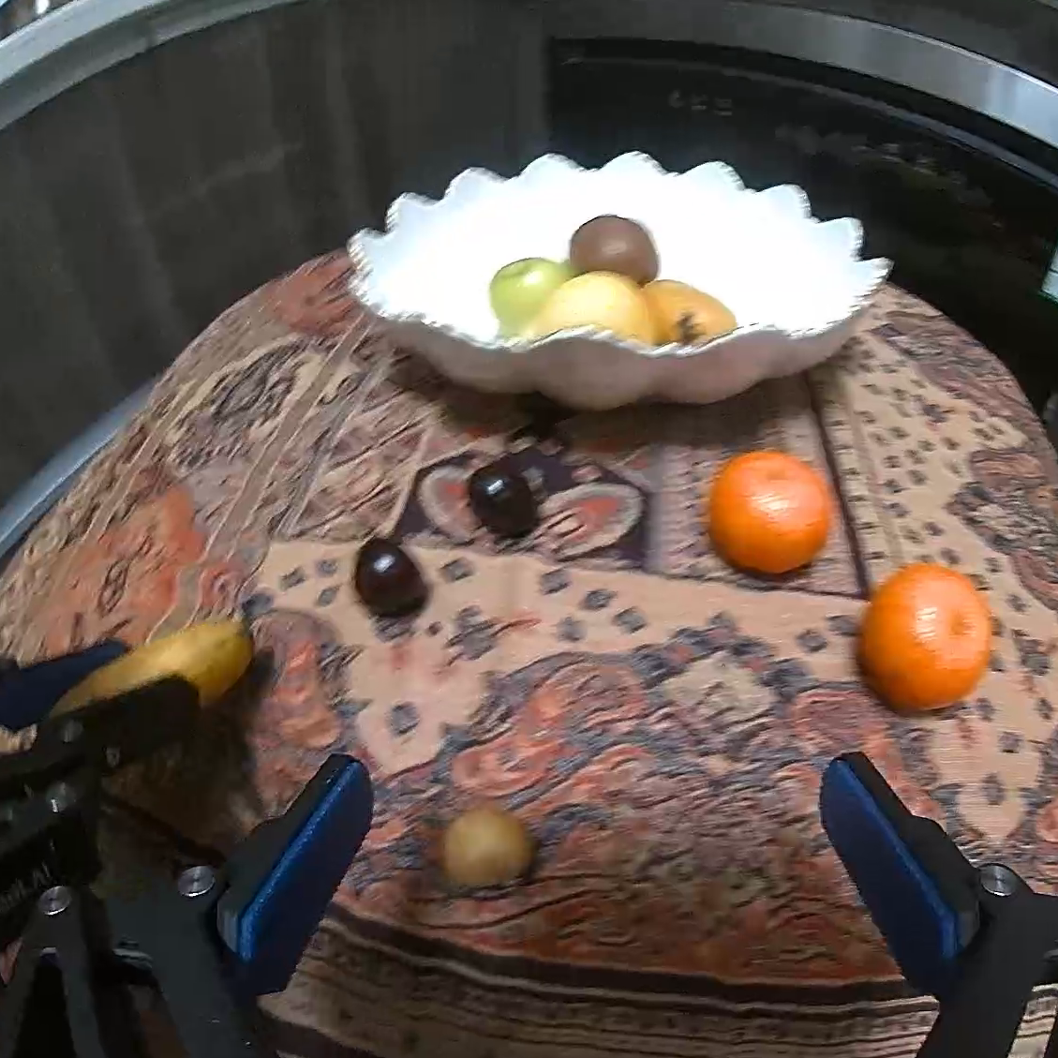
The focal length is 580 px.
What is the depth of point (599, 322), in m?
0.22
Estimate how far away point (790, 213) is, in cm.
30.3
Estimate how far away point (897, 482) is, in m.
0.24
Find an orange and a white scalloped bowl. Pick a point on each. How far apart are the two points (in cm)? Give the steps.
Orange: pixel (771, 503), depth: about 18.8 cm
White scalloped bowl: pixel (792, 279), depth: about 30.0 cm
Offset in the image plane: about 17.0 cm
Depth offset = 30.0 - 18.8 = 11.2 cm
Total distance = sqrt(offset in the image plane^2 + depth offset^2) = sqrt(17.0^2 + 11.2^2) = 20.4 cm
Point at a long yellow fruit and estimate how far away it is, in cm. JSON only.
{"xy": [209, 656], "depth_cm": 14.8}
